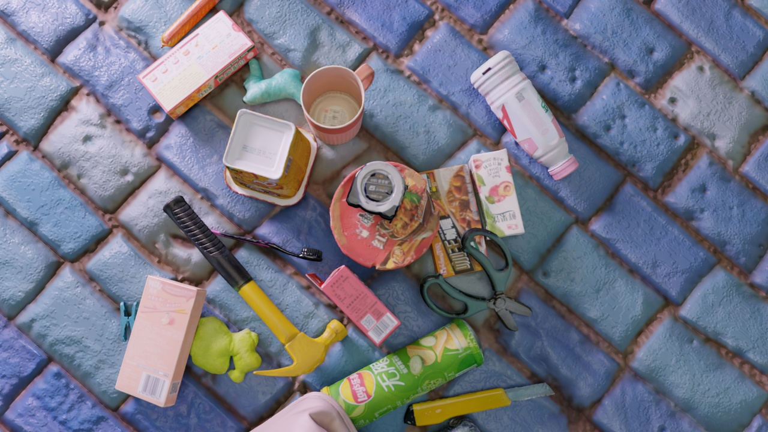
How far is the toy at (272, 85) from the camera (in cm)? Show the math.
Edge pixels: (243, 83), (302, 83)
Physical span across the line of sight ≈ 8.5 cm
Span in the image = 302 - 243 = 59 px
Focal length ≈ 550 px
Distance from the camera = focal length · physical span / span in the image = 550 · 8.5 / 59 = 79.2 cm
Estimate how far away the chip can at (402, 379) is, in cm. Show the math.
Edge pixels: (341, 406), (476, 336)
Physical span across the line of sight ≈ 20.6 cm
Span in the image = √((476 - 341)² + (406 - 336)²) = 152 px
Distance from the camera = focal length · physical span / span in the image = 550 · 20.6 / 152 = 74.5 cm
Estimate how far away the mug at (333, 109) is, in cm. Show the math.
Edge pixels: (336, 65), (336, 145)
Physical span across the line of sight ≈ 10.9 cm
Span in the image = 145 - 65 = 80 px
Distance from the camera = focal length · physical span / span in the image = 550 · 10.9 / 80 = 74.9 cm
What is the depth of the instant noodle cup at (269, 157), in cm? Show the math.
Edge pixels: (226, 145), (311, 171)
Physical span across the line of sight ≈ 11.7 cm
Span in the image = √((311 - 226)² + (171 - 145)²) = 89 px
Distance from the camera = focal length · physical span / span in the image = 550 · 11.7 / 89 = 72.3 cm
